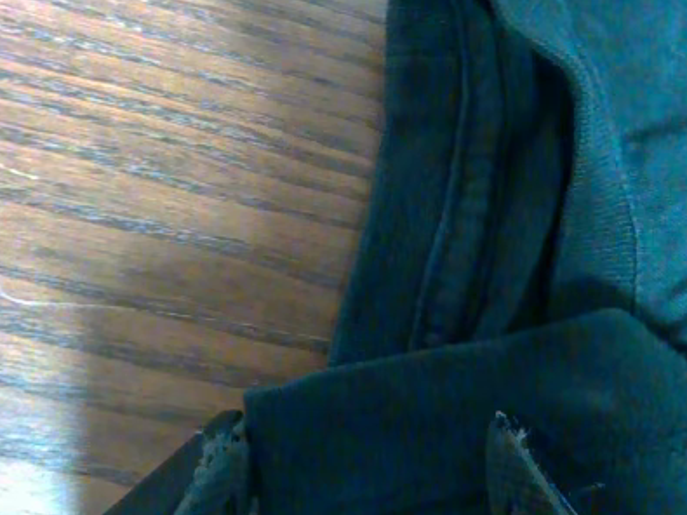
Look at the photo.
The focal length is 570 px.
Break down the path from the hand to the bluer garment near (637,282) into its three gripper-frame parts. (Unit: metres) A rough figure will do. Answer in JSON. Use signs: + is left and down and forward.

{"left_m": -0.05, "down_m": -0.02, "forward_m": 0.02}

